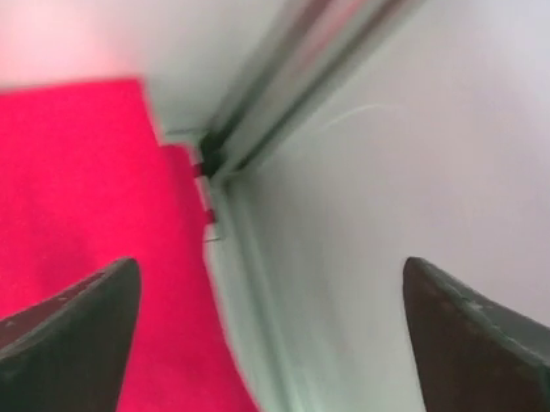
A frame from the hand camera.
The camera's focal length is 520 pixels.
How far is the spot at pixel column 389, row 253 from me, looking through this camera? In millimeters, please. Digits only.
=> 220
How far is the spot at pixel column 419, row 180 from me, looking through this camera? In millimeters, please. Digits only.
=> 195
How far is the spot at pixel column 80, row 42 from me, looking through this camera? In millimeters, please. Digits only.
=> 201
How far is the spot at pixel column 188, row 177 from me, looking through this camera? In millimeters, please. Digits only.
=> 260
